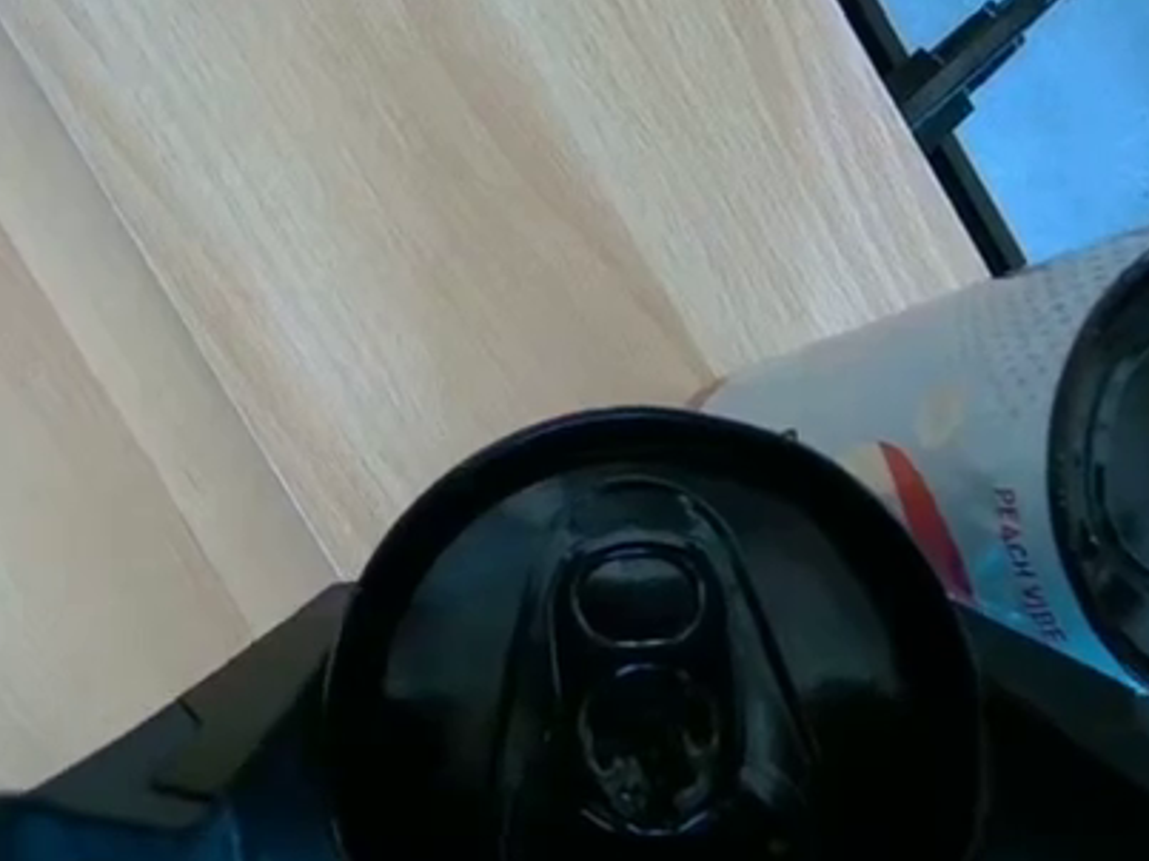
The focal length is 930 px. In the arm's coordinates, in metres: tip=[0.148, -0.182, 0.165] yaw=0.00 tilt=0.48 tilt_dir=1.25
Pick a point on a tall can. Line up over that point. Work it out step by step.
Tall can: pixel (654, 682)
Where the gripper would land: (619, 642)
Gap right in the picture: about -0.003 m
Gap up in the picture: about -0.002 m
Picture right, in the arm's axes = (cos(yaw), sin(yaw)) = (cos(0.00), sin(0.00)) = (1.000, 0.000)
Picture up, in the arm's axes = (-sin(yaw), cos(yaw)) = (0.000, 1.000)
Move = gap right * picture right + gap up * picture up = -0.003 * (1.000, 0.000) + (-0.002) * (0.000, 1.000) = (-0.003, -0.002) m
Goal = tip + move = (0.148, -0.182) + (-0.003, -0.002) = (0.145, -0.184) m
Length of the move = sqrt((-0.003)^2 + (-0.002)^2) = 0.004 m
Lined up to begin with (within 0.02 m)? 0.004 < 0.02, so yes
